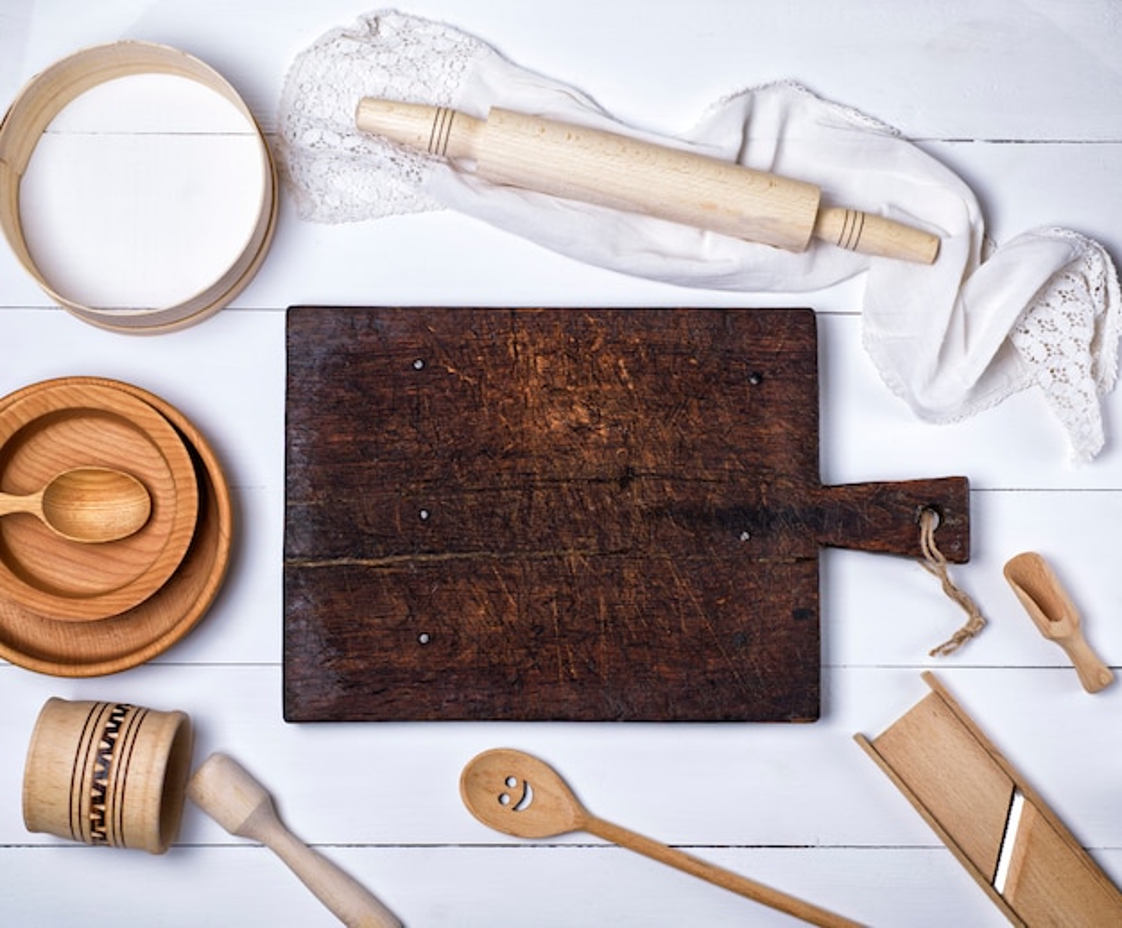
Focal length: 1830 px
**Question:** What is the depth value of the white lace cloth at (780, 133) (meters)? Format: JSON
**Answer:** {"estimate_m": 1.28}

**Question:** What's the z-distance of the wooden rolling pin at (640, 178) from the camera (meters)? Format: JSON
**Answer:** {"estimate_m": 1.23}

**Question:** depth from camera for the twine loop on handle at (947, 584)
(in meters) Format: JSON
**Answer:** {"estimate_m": 1.25}

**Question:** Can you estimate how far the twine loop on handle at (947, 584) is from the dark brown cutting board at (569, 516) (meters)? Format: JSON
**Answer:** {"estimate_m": 0.26}

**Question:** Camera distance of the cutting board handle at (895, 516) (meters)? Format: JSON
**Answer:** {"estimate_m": 1.26}

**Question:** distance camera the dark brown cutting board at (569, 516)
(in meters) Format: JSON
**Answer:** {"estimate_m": 1.26}

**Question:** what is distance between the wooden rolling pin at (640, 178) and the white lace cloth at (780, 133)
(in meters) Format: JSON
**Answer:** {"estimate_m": 0.12}

